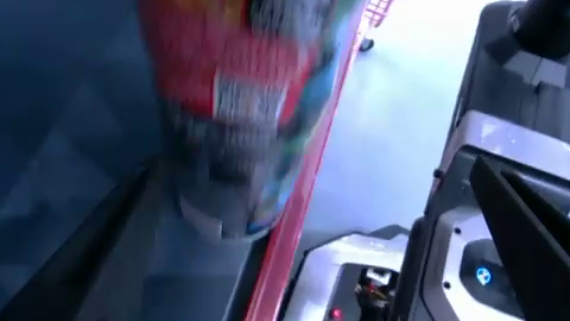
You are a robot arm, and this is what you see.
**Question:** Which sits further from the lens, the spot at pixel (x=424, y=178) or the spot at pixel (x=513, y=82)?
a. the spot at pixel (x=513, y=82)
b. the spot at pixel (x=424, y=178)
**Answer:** b. the spot at pixel (x=424, y=178)

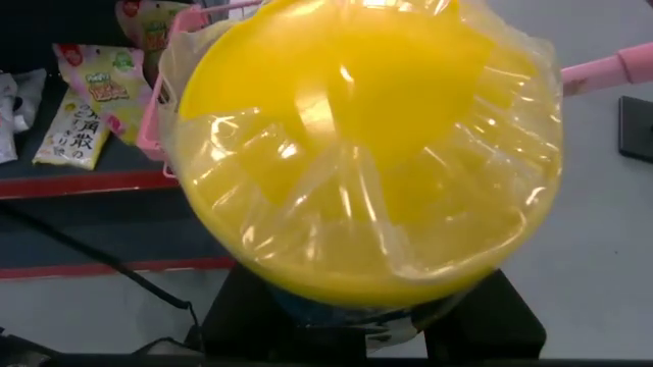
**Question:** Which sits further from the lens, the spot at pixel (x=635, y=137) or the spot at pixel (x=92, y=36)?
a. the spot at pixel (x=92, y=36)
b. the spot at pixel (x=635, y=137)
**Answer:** b. the spot at pixel (x=635, y=137)

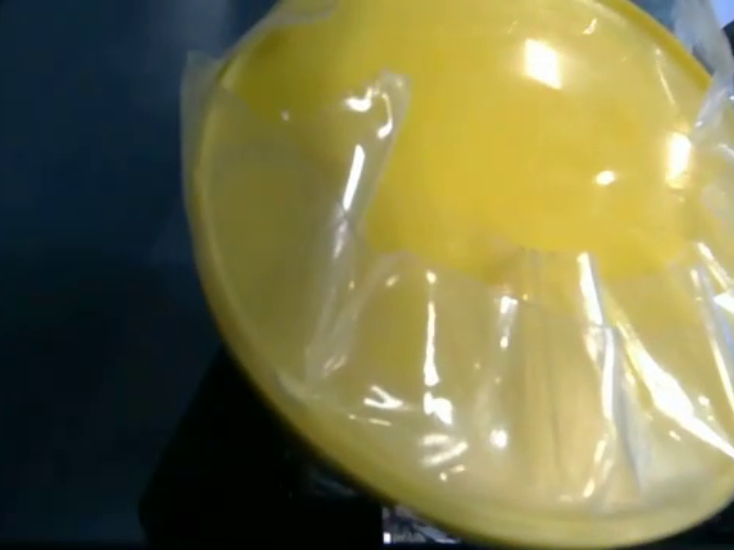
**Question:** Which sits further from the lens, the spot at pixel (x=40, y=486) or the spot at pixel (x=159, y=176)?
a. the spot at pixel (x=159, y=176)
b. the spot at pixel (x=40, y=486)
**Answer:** a. the spot at pixel (x=159, y=176)

